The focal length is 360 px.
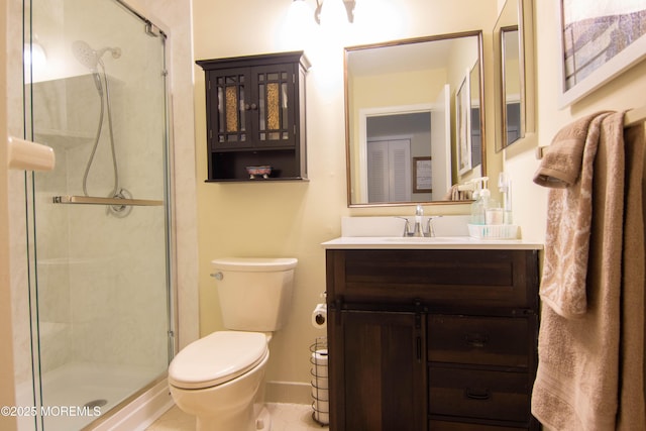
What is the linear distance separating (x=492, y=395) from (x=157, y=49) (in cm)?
233

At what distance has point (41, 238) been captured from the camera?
151cm

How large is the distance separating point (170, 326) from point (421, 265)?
58.7 inches

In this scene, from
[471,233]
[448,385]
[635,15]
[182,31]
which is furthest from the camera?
[182,31]

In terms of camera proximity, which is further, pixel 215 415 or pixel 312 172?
pixel 312 172

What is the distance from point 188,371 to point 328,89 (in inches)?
58.9

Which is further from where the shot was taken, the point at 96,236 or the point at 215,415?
the point at 96,236

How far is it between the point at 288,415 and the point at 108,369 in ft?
3.09

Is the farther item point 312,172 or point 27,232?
point 312,172

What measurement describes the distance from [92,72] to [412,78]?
1.60 metres

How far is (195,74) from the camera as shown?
81.6 inches

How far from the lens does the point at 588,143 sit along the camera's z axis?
75 centimetres

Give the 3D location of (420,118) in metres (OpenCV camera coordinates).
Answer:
(0.50, -0.49, 1.84)

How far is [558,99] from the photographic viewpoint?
107 centimetres

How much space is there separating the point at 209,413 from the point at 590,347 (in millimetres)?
1259

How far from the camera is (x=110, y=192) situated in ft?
6.08

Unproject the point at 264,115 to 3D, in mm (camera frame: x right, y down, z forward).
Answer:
(-303, -522, 1883)

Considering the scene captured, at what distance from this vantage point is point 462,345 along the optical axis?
4.38ft

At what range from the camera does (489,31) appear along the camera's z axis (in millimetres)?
1779

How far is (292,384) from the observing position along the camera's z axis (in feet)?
6.46

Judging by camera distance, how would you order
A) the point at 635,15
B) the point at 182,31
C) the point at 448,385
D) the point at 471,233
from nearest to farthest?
the point at 635,15 → the point at 448,385 → the point at 471,233 → the point at 182,31

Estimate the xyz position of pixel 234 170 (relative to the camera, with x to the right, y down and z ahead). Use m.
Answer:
(-0.50, -0.26, 2.06)

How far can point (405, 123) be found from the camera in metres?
1.86
